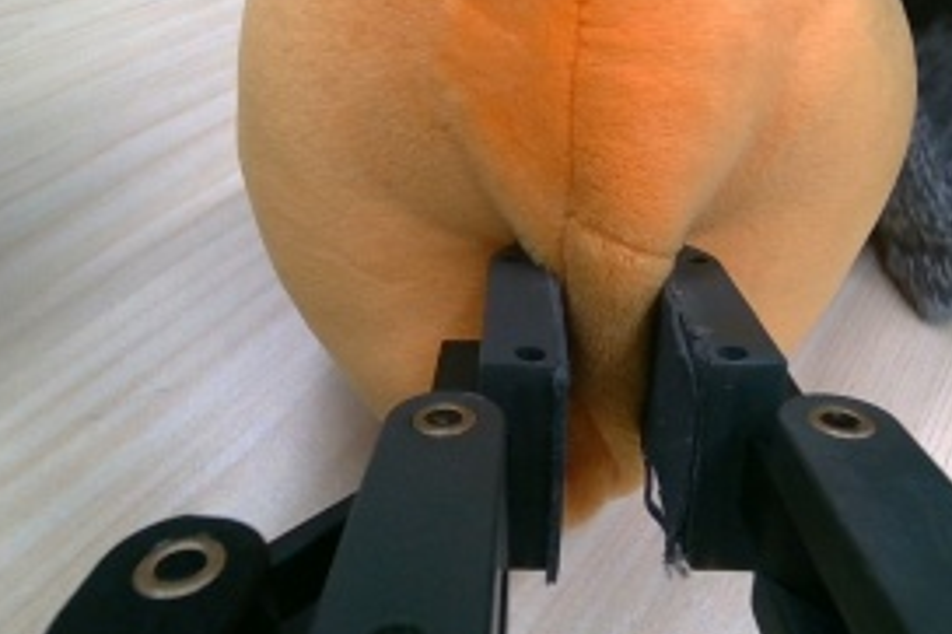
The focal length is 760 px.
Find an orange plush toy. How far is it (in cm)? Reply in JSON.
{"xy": [579, 50], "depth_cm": 8.0}
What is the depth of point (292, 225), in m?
0.10
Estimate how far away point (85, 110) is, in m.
0.21
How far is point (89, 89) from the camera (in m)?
0.22
